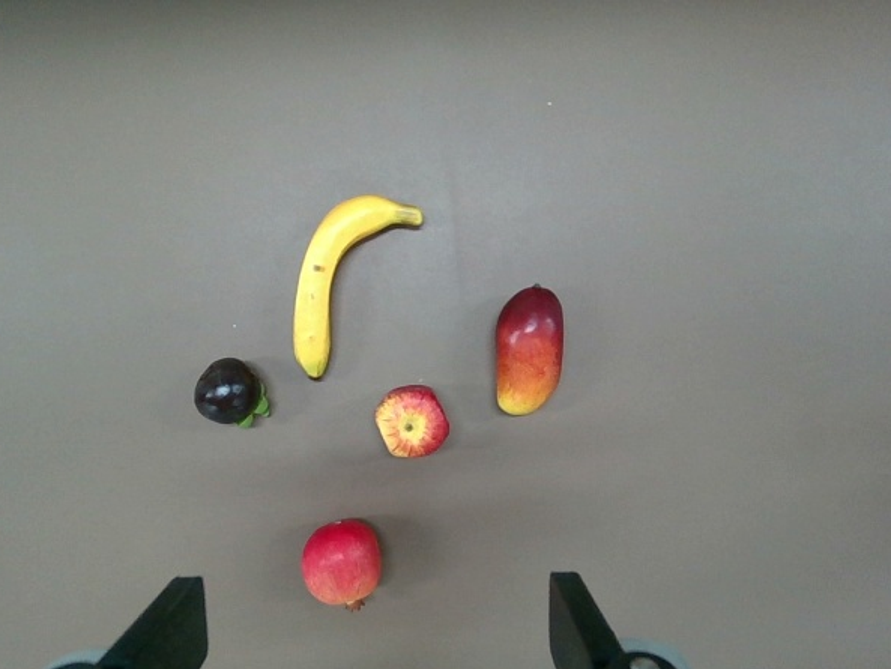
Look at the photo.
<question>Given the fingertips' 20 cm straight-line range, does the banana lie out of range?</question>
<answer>Yes.</answer>
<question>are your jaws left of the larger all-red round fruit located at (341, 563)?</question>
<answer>No.</answer>
